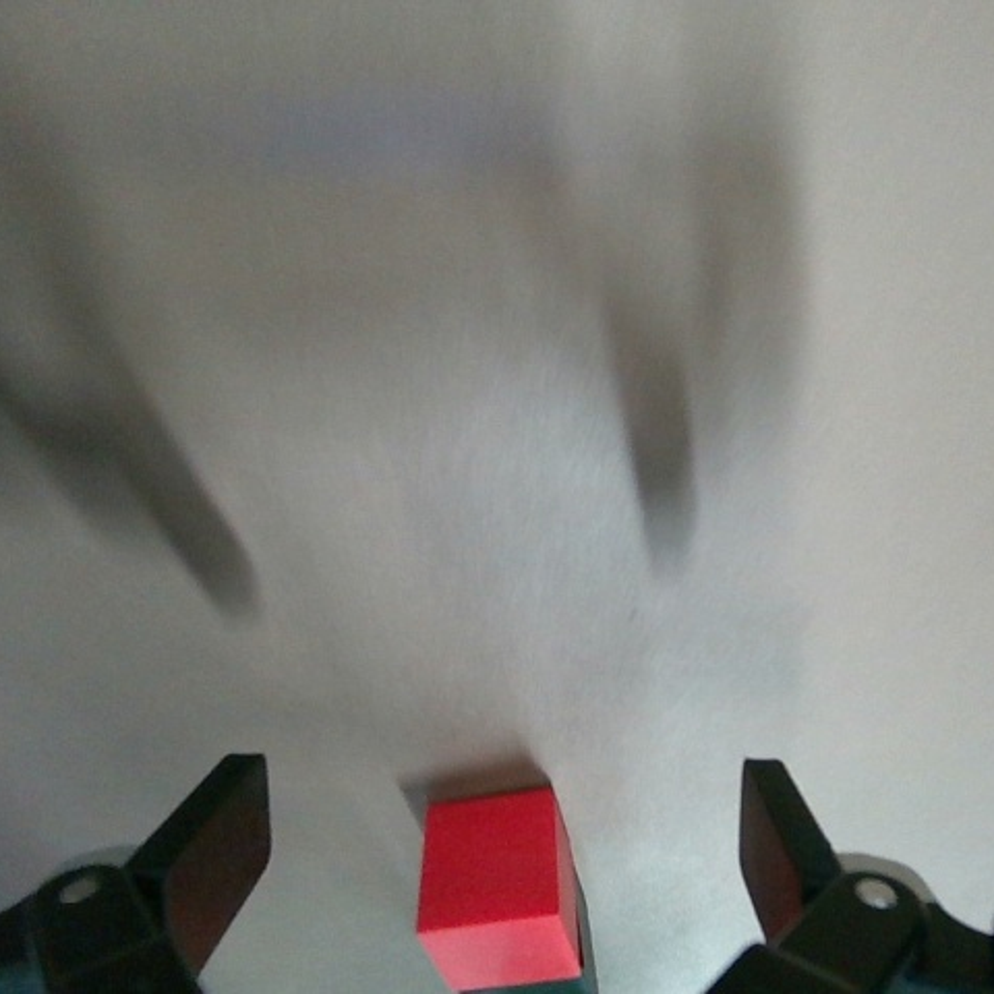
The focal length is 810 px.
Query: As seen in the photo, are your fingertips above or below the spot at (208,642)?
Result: In the photo, the fingertips are below the spot at (208,642).
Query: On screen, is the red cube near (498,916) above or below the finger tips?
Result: In the photo, the red cube near (498,916) is below the finger tips.
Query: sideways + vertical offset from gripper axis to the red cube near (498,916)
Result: Move 4 mm left and 39 mm down.
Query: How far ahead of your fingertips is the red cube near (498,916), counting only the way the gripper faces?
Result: 24 mm more.
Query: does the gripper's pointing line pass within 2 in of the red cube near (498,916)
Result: yes
